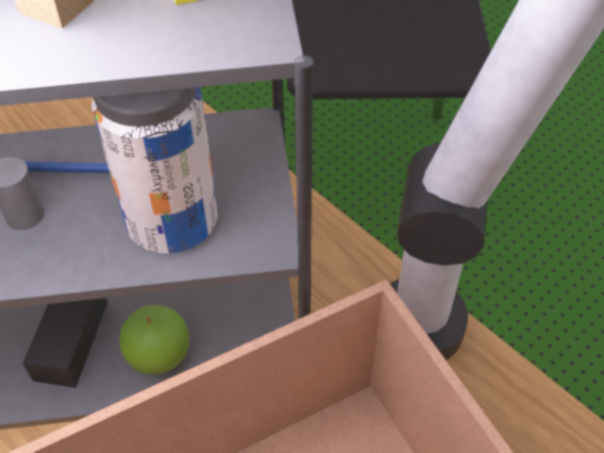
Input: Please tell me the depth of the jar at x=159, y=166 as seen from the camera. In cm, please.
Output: That's 54.0 cm.
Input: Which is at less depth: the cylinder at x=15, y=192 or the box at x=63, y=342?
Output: The cylinder, I think.
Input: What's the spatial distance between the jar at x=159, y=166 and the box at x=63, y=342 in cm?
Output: Approximately 29.9 cm.
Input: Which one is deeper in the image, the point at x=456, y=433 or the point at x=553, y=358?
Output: The point at x=553, y=358, I'd say.
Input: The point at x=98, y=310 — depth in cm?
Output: It's about 81.0 cm away.
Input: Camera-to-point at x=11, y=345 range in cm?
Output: 80.3 cm, roughly.
